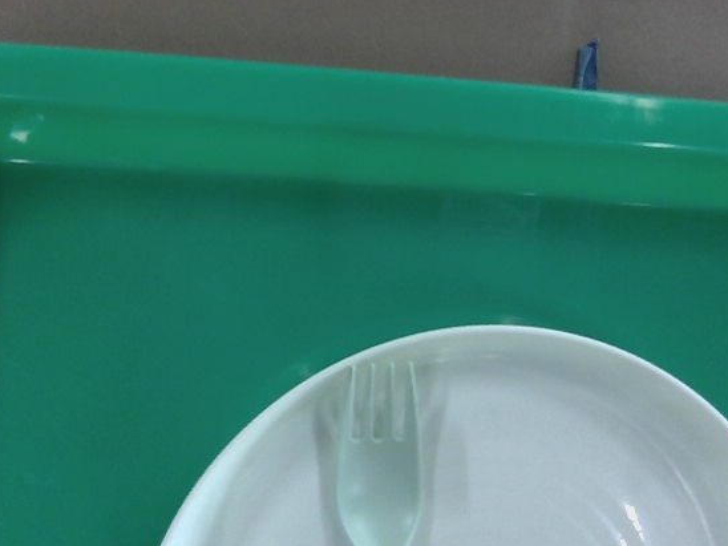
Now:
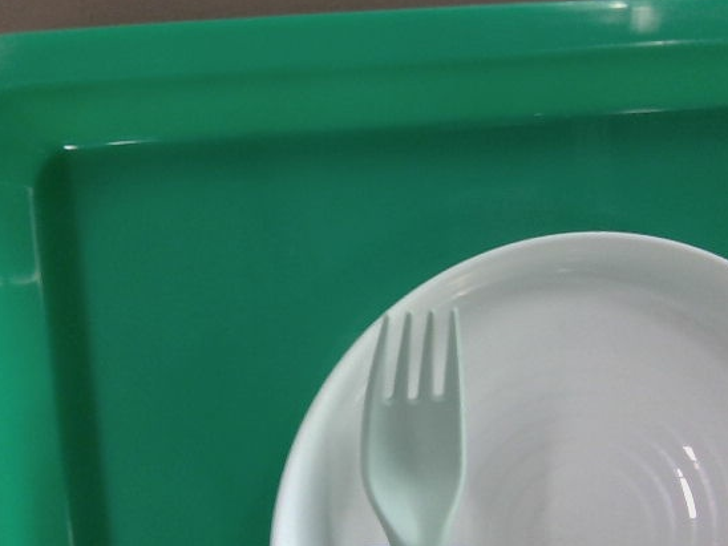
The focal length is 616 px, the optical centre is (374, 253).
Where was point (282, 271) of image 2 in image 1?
[211, 318]
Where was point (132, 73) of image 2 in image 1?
[69, 97]
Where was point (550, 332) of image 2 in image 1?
[484, 422]
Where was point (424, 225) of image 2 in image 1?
[369, 289]
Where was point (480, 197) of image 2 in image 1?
[432, 268]
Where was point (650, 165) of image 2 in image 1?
[613, 259]
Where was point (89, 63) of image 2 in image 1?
[25, 79]
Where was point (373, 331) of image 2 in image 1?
[293, 402]
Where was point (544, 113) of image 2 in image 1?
[510, 191]
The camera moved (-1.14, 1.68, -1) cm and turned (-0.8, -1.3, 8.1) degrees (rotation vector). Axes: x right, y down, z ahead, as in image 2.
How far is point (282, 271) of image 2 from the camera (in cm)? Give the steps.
Same point in image 1: (211, 318)
Lens distortion: small
Without the rotation = (211, 318) rotated by (0.8, 1.3, -8.1) degrees = (236, 330)
Parallax in y = 330 - 271 = 59 px
Pixels from centre = 330 - 253 = 77 px
Depth = (focal length * move down - pixels from centre * move ahead) / parallax = (616 * 1.68 - 77 * (-1)) / 59 = (1034.88 - (-77)) / 59 = 1111.88 / 59 = 18.8 cm
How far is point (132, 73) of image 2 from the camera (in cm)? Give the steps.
Same point in image 1: (69, 97)
Lens distortion: small
Without the rotation = (69, 97) rotated by (0.8, 1.3, -8.1) degrees = (66, 133)
Parallax in x = 66 - 132 = -66 px
Pixels from centre = 66 - 374 = -308 px
Depth = (focal length * move right - pixels from centre * move ahead) / parallax = (616 * (-1.14) - (-308) * (-1)) / (-66) = (-702.24 - 308) / (-66) = -1010.24 / (-66) = 15.3 cm
